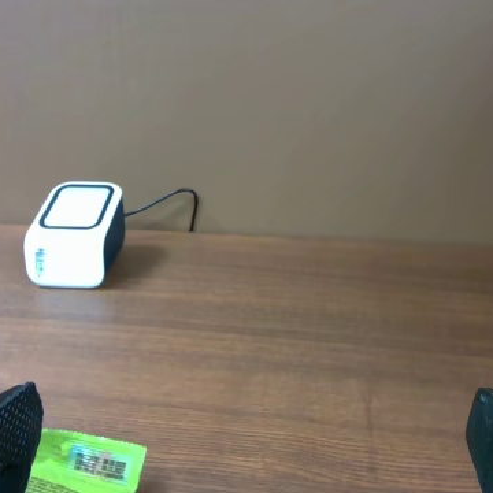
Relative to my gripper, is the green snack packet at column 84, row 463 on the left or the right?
left
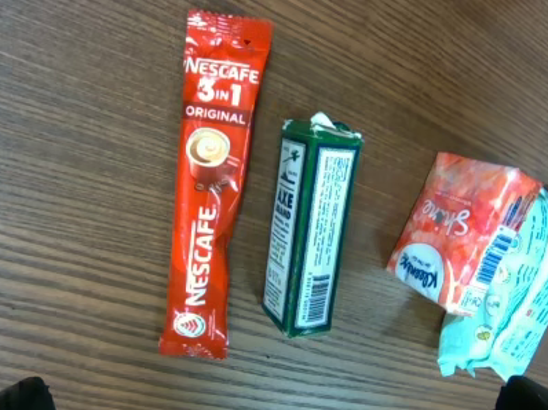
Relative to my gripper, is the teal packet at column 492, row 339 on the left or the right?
right
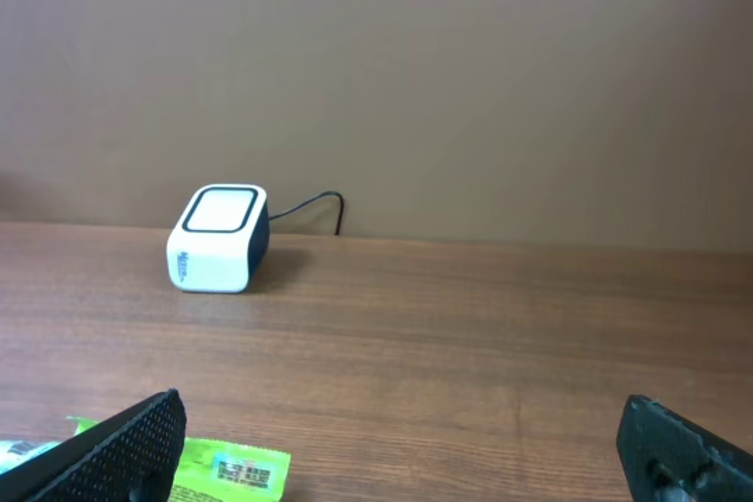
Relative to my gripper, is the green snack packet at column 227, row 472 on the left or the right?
left
